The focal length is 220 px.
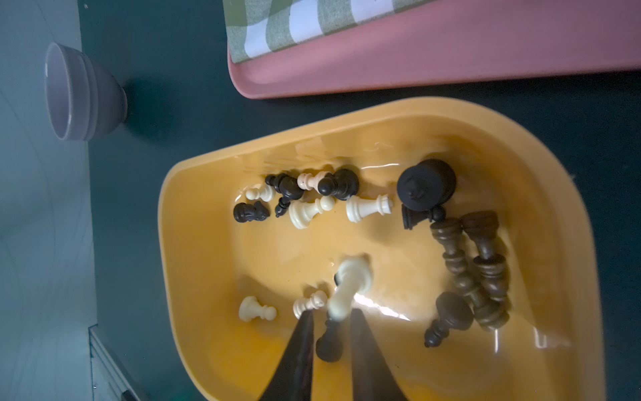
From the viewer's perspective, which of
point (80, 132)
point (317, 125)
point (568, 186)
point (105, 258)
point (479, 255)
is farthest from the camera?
point (105, 258)

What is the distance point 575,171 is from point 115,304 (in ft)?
2.200

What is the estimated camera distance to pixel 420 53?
0.424ft

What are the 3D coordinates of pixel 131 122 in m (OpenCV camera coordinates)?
(-0.307, -0.110, 0.355)

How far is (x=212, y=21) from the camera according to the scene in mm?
239

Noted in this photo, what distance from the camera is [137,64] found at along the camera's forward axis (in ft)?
1.084

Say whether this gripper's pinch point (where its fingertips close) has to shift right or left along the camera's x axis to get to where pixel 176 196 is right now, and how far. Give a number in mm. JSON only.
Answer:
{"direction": "left", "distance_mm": 118}

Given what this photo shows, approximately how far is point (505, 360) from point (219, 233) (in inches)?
8.76

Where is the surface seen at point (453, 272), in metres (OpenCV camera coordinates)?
(0.073, 0.040, 0.127)

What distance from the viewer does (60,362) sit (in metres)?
0.506

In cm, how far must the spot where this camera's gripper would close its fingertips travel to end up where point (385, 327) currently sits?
8.5

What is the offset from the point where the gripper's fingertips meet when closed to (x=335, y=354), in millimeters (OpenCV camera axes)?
(7, 58, 71)

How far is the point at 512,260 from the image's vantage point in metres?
0.114

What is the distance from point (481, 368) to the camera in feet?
0.416

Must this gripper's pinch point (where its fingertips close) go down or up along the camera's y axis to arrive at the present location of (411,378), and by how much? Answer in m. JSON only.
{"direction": "down", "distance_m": 0.059}

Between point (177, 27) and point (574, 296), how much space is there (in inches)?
15.46

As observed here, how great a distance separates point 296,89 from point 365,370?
0.529 feet

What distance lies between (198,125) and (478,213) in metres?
0.285

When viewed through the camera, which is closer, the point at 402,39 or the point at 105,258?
the point at 402,39

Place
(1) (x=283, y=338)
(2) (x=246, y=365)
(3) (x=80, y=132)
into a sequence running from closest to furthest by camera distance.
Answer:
(2) (x=246, y=365)
(1) (x=283, y=338)
(3) (x=80, y=132)

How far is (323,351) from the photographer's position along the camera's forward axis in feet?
0.548

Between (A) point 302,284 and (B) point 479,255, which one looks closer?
(B) point 479,255

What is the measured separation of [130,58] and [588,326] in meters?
0.514

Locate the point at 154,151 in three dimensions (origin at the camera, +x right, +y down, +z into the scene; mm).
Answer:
(-246, -61, 324)

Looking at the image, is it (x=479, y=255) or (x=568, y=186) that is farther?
(x=479, y=255)

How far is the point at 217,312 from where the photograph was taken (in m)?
0.208

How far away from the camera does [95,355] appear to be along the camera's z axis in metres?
0.526
